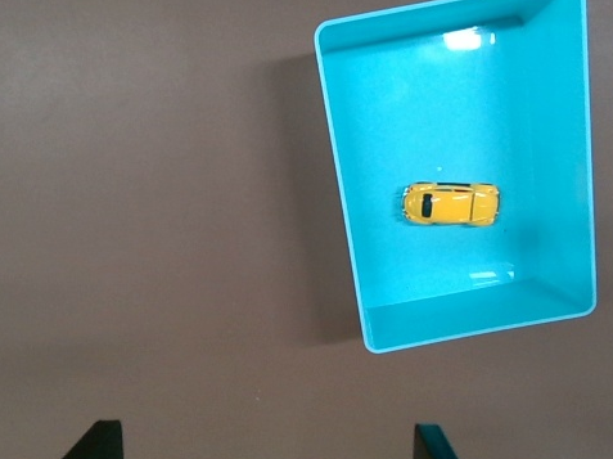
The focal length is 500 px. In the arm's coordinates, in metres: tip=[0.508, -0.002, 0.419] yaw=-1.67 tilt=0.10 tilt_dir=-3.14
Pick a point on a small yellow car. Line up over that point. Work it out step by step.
Small yellow car: at (429, 203)
Spot straight below the gripper: (289, 225)
Offset right in the picture: about 0.155 m
Offset up in the picture: about 0.027 m
Picture right, in the arm's axes = (cos(yaw), sin(yaw)) = (cos(-1.67), sin(-1.67)) = (-0.099, -0.995)
Picture up, in the arm's axes = (-sin(yaw), cos(yaw)) = (0.995, -0.099)
Move = offset right * picture right + offset up * picture up = 0.155 * (-0.099, -0.995) + 0.027 * (0.995, -0.099) = (0.012, -0.157) m
Goal = tip + move = (0.508, -0.002) + (0.012, -0.157) = (0.520, -0.159) m
Distance to move = sqrt(0.012^2 + (-0.157)^2) = 0.157 m
Lined up before moving (within 0.02 m)? 0.157 >= 0.02, so no
